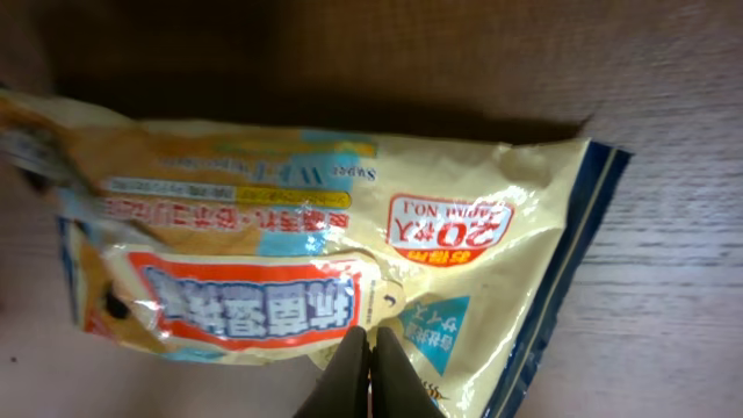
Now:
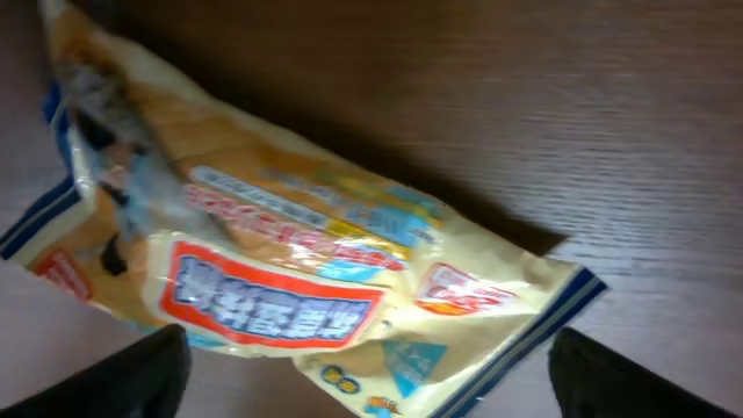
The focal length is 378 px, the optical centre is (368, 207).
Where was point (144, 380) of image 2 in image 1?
on the gripper
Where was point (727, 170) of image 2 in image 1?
out of view
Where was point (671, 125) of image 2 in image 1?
out of view
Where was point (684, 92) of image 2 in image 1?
out of view
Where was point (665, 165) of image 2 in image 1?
out of view
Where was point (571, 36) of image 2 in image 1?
out of view
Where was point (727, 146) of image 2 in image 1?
out of view
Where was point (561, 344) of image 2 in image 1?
on the gripper
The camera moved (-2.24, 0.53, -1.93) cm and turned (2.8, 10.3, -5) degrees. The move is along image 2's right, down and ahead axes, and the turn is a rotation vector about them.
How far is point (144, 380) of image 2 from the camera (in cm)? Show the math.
In image 1: it moves with the camera, so can't triangulate
Depth ≈ 7.7 cm
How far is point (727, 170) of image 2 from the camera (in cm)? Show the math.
In image 1: out of view, so can't triangulate
Depth ≈ 13.7 cm
